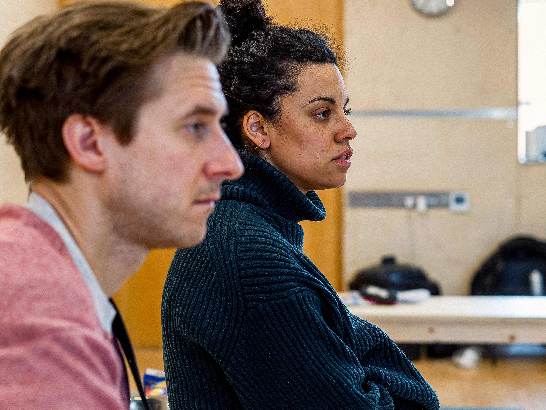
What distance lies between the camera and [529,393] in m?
4.04

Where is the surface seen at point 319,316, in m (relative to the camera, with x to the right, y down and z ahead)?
(0.07, 0.17, 1.08)

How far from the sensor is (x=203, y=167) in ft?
2.46

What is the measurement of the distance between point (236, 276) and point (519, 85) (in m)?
4.49

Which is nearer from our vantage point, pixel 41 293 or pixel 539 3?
pixel 41 293

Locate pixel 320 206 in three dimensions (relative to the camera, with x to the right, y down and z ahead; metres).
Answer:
(0.09, 0.00, 1.39)

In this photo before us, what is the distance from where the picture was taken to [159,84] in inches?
28.1

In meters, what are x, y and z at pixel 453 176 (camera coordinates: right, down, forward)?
(1.23, -0.19, 4.92)

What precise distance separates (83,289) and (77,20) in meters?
0.27

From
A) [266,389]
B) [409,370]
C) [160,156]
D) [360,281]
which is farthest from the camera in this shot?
[360,281]

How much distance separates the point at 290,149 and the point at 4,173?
305cm

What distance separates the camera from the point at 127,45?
69cm

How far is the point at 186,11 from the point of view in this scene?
0.72 meters

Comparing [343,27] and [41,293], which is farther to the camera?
[343,27]

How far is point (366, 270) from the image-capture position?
15.5ft

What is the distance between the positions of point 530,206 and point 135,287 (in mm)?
2773

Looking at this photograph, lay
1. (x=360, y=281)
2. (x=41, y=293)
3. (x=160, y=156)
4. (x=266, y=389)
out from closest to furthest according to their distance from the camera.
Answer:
1. (x=41, y=293)
2. (x=160, y=156)
3. (x=266, y=389)
4. (x=360, y=281)

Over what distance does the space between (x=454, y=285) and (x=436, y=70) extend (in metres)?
1.47

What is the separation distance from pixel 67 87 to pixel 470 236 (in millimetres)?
4502

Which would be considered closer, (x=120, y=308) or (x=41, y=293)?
(x=41, y=293)

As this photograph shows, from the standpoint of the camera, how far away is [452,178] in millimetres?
4926

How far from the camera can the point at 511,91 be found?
4888mm

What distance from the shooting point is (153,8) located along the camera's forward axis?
738 millimetres
